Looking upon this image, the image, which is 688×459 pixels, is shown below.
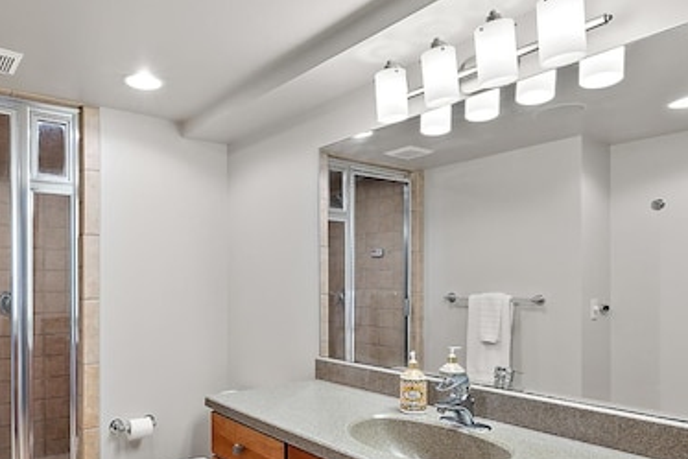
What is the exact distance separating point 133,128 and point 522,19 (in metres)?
1.86

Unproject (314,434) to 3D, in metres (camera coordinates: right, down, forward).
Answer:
(-0.09, 0.59, 1.45)

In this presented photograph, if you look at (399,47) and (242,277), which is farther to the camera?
(242,277)

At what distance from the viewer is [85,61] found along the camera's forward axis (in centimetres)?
203

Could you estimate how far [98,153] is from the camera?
2501mm

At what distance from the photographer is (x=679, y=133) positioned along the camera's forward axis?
1.51 metres

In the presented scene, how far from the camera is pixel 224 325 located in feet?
9.52

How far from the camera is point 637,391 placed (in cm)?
147

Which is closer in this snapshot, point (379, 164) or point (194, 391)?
point (379, 164)

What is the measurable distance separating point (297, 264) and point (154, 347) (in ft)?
3.00

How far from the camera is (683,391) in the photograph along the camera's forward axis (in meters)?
1.40

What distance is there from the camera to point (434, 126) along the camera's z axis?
1974 millimetres

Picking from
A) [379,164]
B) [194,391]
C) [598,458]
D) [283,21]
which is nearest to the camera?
[598,458]

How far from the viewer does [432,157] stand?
2.04 m

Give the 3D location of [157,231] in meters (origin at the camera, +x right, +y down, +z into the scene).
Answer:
(-1.00, 0.01, 2.68)

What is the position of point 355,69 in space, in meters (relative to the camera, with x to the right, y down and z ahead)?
(0.02, -0.58, 2.03)

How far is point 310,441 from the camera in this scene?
4.60ft

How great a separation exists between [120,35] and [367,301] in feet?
4.59

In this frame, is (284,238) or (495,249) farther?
(284,238)

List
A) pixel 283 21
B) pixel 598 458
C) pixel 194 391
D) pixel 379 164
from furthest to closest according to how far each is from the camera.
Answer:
pixel 194 391 → pixel 379 164 → pixel 283 21 → pixel 598 458

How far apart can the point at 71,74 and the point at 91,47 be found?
31 centimetres

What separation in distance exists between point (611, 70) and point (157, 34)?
1415 millimetres

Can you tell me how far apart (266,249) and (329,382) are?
30.5 inches
